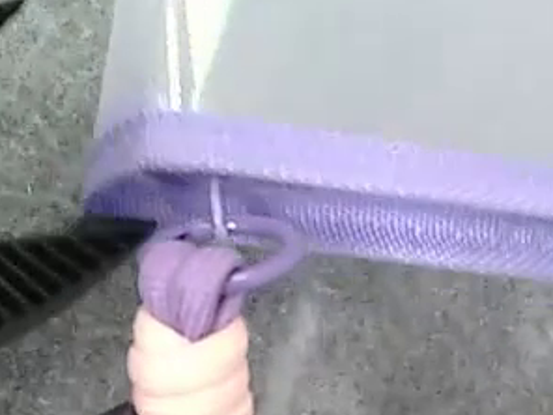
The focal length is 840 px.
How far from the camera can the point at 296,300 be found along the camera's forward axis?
0.267 meters

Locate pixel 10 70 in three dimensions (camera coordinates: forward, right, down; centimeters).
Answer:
(25.8, -8.0, -4.1)

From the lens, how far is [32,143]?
25.8cm

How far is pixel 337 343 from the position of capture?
26.9 centimetres

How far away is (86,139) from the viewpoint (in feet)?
0.853

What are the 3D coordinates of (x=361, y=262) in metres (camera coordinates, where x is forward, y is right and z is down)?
(0.271, 0.027, 0.018)

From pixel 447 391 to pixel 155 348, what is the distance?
17.3 cm

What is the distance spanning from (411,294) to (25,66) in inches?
5.49

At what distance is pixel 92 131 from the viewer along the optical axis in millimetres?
261

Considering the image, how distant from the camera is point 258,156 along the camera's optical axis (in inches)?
5.71

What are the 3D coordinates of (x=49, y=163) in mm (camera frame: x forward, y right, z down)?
(258, -69, -13)

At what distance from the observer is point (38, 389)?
25.5cm

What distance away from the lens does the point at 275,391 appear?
26.5cm

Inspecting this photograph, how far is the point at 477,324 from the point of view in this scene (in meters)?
0.276
